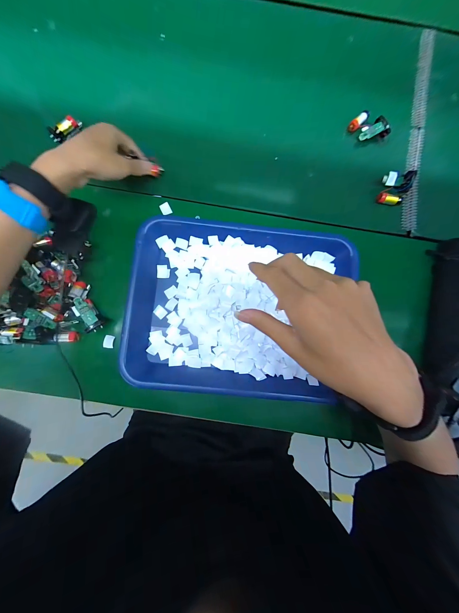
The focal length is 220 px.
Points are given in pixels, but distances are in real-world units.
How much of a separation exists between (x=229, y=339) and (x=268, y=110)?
0.485 m

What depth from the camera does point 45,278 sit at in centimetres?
30.5

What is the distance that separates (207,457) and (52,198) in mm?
416

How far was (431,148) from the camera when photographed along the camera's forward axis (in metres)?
0.670

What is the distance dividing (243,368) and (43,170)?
0.335 metres

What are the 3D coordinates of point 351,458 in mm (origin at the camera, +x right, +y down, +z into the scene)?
(264, 328, 466)

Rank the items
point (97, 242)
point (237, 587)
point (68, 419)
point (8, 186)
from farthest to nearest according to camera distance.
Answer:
point (68, 419) > point (97, 242) > point (237, 587) > point (8, 186)

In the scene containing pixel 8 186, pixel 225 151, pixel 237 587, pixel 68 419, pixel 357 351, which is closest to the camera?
pixel 357 351

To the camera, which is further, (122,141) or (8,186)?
(122,141)

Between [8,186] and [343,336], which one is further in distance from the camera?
[8,186]

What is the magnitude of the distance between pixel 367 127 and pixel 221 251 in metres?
0.336

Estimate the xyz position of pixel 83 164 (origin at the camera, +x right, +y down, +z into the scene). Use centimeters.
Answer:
(-16.3, -15.8, 24.0)

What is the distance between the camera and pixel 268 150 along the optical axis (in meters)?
0.480

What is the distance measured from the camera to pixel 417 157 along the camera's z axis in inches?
15.14

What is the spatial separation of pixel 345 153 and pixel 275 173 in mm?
144

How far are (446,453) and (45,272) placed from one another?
1.786 ft

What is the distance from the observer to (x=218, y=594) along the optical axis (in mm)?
261

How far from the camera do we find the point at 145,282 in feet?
1.094

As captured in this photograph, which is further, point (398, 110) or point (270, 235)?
point (398, 110)

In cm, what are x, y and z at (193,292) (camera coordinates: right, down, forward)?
(-5.8, -2.2, 34.3)

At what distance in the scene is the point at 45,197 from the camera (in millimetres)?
239

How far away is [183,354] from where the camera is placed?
13.14 inches

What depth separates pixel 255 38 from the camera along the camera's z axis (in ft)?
1.366
